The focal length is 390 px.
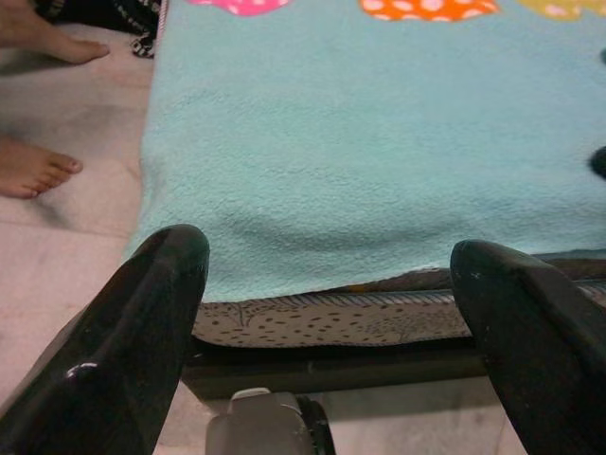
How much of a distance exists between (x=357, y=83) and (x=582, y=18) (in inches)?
10.44

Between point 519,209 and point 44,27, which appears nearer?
point 519,209

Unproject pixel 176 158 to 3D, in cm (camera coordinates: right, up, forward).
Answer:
(-7.4, 3.8, 22.1)

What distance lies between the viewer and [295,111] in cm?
25.2

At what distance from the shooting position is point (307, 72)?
276 millimetres

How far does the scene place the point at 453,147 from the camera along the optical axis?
248mm

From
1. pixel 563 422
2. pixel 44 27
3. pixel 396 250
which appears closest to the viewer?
pixel 563 422

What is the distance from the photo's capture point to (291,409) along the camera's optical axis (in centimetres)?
25.3

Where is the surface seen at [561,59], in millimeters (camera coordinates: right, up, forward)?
(217, 139, 319)

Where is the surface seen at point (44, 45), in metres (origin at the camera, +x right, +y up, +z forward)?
(-0.558, 0.389, 0.824)

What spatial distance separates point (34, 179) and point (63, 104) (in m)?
0.23

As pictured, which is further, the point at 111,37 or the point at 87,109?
the point at 111,37

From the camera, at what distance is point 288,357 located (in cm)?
39.0

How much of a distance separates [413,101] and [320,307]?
16.2cm

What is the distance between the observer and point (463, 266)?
0.09 metres

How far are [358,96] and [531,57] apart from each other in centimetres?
16.8

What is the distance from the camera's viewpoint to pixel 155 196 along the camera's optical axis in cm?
21.0

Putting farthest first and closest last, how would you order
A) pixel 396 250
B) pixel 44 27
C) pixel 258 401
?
pixel 44 27 > pixel 258 401 > pixel 396 250

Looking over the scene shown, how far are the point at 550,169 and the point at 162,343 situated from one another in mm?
262

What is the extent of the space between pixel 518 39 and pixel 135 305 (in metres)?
0.39

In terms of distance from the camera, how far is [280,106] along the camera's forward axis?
0.25m

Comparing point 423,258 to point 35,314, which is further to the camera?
point 35,314

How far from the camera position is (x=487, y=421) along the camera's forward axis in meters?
0.57
